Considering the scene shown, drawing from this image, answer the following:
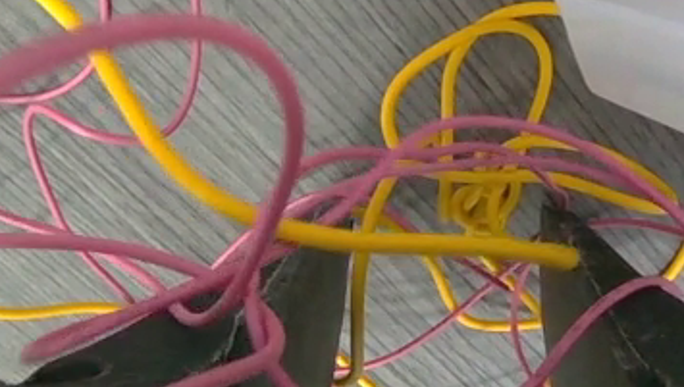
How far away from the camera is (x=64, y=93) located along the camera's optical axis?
0.157 metres

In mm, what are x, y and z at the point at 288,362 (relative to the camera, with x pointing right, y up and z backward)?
(-6, -20, -102)

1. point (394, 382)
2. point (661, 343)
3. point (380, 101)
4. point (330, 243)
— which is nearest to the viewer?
point (661, 343)

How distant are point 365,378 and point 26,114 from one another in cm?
8.8

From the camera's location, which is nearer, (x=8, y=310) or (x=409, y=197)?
(x=409, y=197)

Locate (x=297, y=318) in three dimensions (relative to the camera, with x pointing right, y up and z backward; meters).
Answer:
(-0.005, -0.015, -0.106)

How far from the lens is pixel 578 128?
0.444 ft

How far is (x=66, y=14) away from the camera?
0.144 m

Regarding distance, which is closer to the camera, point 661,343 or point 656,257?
point 661,343

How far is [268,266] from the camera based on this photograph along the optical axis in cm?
11.4

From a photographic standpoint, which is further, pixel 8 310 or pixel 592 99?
pixel 8 310

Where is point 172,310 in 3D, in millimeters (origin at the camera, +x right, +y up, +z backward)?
(-19, -13, -98)

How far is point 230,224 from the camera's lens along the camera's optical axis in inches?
6.61

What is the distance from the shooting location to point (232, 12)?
0.450ft

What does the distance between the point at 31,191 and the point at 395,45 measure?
84 mm

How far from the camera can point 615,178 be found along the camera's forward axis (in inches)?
5.40

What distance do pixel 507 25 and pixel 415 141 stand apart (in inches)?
1.02

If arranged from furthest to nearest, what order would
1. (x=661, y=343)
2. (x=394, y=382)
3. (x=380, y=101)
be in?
1. (x=394, y=382)
2. (x=380, y=101)
3. (x=661, y=343)

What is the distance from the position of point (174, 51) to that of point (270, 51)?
0.021 meters

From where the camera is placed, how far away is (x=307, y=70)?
141mm

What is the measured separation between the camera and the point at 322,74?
141 millimetres

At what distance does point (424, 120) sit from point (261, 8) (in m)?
0.033

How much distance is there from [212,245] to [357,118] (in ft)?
0.152
